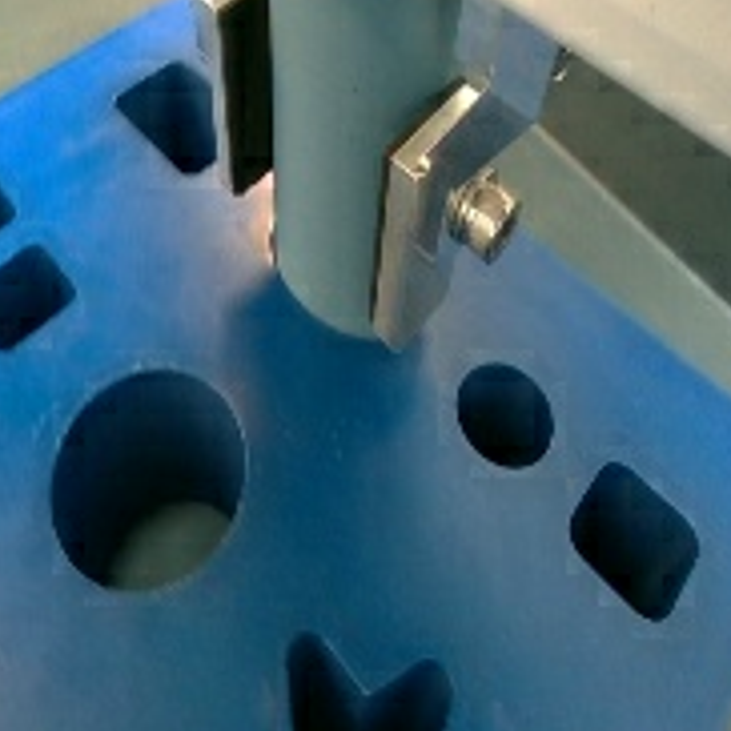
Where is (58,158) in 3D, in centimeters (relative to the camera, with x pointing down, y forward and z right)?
(-4.7, 18.0, -9.3)

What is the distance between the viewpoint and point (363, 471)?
0.14 m

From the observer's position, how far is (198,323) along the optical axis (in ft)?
0.51

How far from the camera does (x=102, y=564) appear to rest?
16.5 centimetres

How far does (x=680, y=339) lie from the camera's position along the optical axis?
0.23 m

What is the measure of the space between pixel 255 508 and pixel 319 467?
1.6 cm

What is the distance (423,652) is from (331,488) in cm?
3.2

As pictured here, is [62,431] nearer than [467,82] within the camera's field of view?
No

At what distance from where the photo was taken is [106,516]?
0.16m

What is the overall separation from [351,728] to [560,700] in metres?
0.04

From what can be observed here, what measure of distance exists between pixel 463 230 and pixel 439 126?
1.5 centimetres

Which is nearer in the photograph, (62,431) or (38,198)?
(62,431)

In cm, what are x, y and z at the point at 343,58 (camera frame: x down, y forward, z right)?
(-4.2, 11.4, -0.4)

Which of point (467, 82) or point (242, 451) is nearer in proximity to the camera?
point (467, 82)

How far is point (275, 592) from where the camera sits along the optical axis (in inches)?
4.95

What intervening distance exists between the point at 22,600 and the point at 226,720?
45 millimetres

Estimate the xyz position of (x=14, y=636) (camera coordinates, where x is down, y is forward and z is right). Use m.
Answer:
(0.040, 0.115, -0.068)

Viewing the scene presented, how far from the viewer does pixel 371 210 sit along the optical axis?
13.4 cm

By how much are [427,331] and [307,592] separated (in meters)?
0.06

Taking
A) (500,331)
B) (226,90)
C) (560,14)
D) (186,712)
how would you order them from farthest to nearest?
(500,331) > (226,90) > (186,712) > (560,14)

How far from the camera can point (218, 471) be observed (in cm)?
16.8

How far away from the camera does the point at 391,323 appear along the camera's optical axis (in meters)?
0.14

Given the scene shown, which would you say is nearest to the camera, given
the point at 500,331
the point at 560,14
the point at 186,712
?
the point at 560,14
